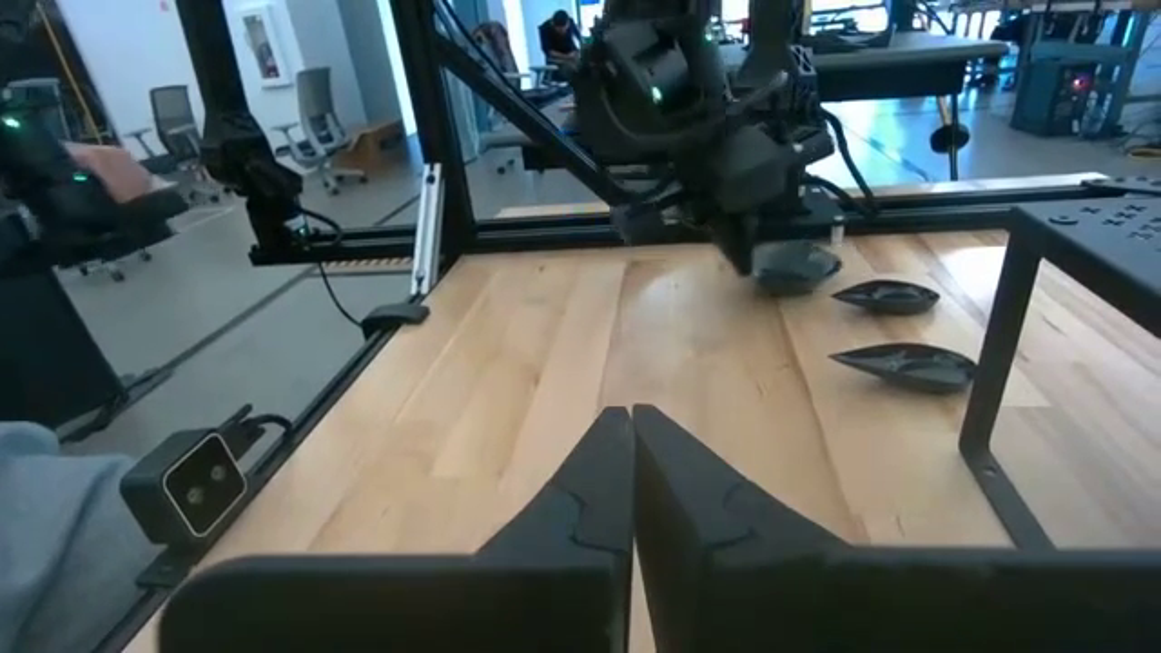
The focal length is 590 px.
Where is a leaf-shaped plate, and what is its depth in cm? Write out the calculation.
Location: (893, 298)
Opposite edges: (841, 291), (936, 302)
Size in pixels = √((936 - 841)² + (302 - 291)²) = 96 px
Real size ≈ 7.0 cm
Depth = focal length · real size / size in pixels = 590 · 7.0 / 96 = 43.0 cm
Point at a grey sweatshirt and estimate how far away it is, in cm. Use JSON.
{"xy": [78, 552], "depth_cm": 48.7}
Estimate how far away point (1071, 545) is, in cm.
26.1
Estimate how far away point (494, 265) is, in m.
0.651
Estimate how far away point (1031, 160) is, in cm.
328.6
